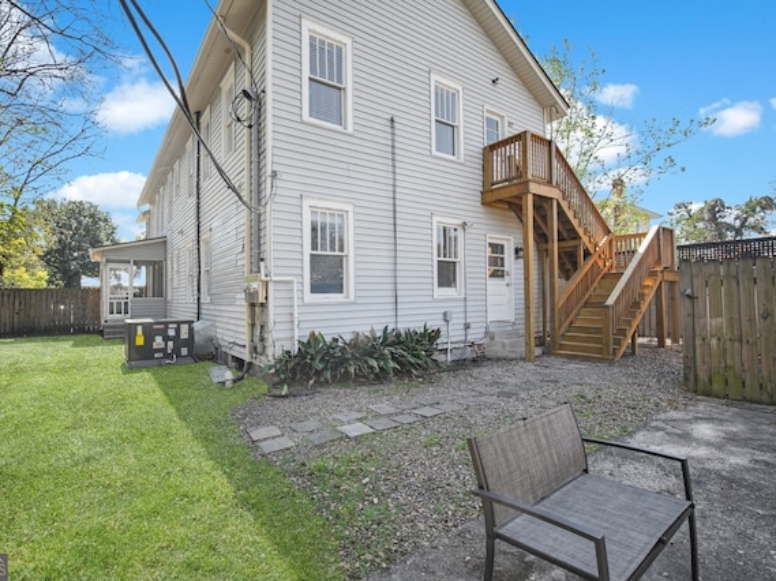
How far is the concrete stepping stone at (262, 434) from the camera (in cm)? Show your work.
Edges: (249, 436), (279, 429)
True size ≈ 32.7 cm
Size in the image = √((279 - 249)² + (436 - 429)²) = 31 px
Focal length ≈ 400 px
Distance = focal length · true size / size in the image = 400 · 32.7 / 31 = 421.9 cm
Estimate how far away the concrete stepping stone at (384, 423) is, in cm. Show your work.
Edges: (366, 423), (398, 424)
True size ≈ 36.1 cm
Size in the image = √((398 - 366)² + (424 - 423)²) = 32 px
Distance = focal length · true size / size in the image = 400 · 36.1 / 32 = 451.2 cm
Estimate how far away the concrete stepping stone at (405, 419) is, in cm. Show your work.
Edges: (392, 420), (418, 416)
True size ≈ 30.8 cm
Size in the image = √((418 - 392)² + (420 - 416)²) = 26 px
Distance = focal length · true size / size in the image = 400 · 30.8 / 26 = 473.8 cm
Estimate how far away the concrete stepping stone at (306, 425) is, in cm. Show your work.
Edges: (292, 429), (321, 423)
True size ≈ 33.8 cm
Size in the image = √((321 - 292)² + (429 - 423)²) = 30 px
Distance = focal length · true size / size in the image = 400 · 33.8 / 30 = 450.7 cm
